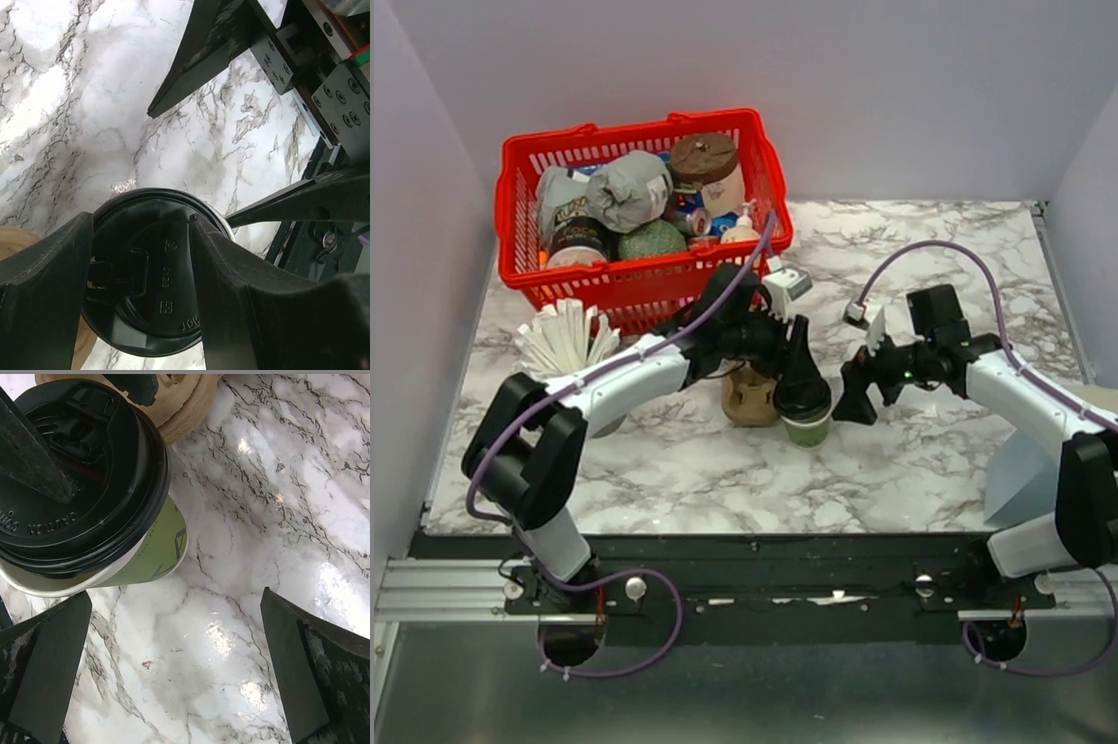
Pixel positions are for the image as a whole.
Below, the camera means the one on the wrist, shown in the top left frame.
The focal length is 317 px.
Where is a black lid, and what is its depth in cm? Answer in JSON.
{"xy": [143, 297], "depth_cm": 15.3}
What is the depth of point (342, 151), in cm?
44.9
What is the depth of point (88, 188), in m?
0.272
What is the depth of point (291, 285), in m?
0.067
